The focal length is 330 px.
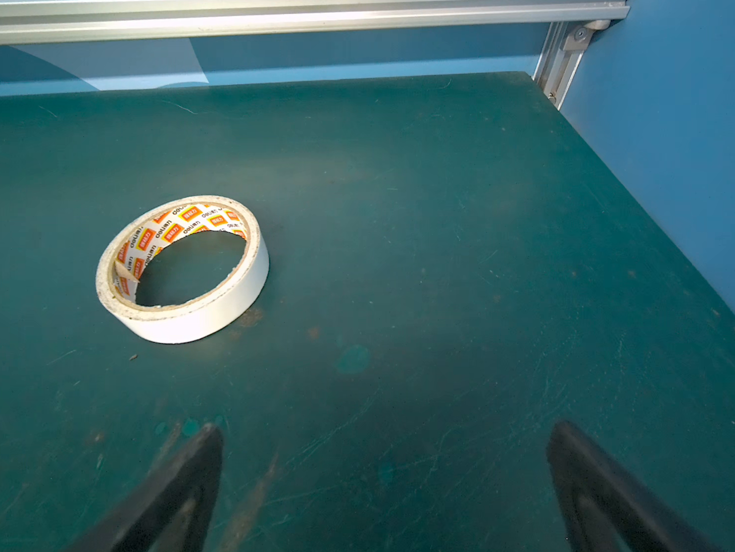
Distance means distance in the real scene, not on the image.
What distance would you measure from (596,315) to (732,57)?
186mm

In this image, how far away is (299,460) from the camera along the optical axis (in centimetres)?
16.3

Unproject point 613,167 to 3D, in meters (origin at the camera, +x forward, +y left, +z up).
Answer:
(0.305, -0.237, 0.097)

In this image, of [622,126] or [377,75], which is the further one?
[377,75]

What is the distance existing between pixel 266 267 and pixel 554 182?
0.243 m

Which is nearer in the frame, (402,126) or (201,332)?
(201,332)

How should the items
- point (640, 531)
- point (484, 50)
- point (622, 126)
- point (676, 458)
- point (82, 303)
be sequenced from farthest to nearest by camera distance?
point (484, 50)
point (622, 126)
point (82, 303)
point (676, 458)
point (640, 531)

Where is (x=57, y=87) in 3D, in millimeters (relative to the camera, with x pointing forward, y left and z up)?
(372, 347, 198)

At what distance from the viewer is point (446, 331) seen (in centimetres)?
19.9

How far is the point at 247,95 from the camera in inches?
14.08

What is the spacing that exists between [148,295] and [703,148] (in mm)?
392

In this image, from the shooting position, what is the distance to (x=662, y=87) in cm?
25.3

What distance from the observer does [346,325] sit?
201mm

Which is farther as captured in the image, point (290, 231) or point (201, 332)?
point (290, 231)

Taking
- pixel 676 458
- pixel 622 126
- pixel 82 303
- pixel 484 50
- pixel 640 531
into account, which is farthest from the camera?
pixel 484 50

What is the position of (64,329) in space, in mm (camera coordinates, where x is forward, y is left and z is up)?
(201, 176, -28)

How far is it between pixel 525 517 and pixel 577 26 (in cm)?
40.1

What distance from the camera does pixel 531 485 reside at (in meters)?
0.156

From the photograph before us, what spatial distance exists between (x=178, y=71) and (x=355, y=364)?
0.372 metres

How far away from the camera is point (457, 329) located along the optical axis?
20.0cm

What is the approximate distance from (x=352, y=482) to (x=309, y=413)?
0.036m

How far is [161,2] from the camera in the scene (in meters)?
0.273

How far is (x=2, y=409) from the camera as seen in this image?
0.581ft
